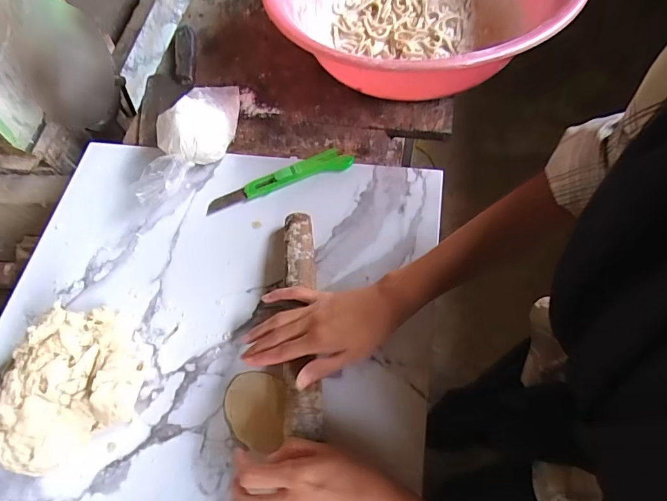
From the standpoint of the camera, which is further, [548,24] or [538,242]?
[548,24]

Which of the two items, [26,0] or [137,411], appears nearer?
[137,411]

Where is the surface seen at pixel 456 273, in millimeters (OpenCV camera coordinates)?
(116, 21, 407)

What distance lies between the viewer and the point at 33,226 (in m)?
0.92

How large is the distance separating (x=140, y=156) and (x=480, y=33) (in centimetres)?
53.0

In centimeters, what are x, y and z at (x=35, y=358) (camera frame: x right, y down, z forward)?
(-29.1, 10.5, 40.5)

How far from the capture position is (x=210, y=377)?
444 millimetres

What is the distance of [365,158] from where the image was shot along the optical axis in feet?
1.87

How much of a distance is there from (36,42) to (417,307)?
3.058ft

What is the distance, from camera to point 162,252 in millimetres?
513

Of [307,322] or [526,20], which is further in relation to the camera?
[526,20]

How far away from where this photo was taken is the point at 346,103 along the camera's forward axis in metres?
0.62

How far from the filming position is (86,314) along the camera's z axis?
0.46 metres

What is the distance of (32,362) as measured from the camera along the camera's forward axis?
40.2 centimetres

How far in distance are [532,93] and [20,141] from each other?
1.62 metres

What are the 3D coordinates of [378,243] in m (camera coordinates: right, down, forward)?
(0.052, -0.008, 0.497)

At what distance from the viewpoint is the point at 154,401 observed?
437mm

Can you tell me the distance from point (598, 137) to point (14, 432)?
1.868ft

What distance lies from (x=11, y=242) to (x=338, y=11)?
0.88 metres

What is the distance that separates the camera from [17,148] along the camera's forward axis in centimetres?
81.3

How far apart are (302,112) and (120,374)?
0.41 m

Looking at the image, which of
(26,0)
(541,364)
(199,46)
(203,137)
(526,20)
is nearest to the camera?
(541,364)

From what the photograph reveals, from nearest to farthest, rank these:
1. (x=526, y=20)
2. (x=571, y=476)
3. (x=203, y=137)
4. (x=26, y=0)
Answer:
(x=571, y=476) → (x=203, y=137) → (x=526, y=20) → (x=26, y=0)
